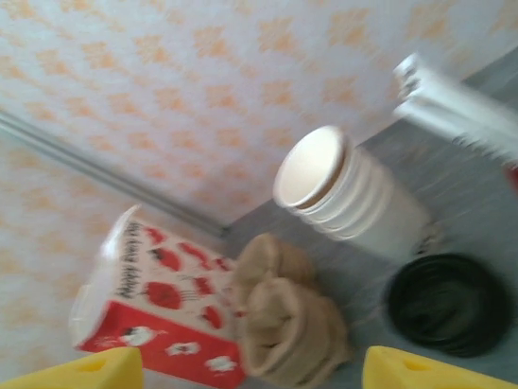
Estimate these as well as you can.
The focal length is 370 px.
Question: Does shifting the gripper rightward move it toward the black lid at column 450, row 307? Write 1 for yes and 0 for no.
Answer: 1

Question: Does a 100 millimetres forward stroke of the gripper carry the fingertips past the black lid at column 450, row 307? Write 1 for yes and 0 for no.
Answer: 0

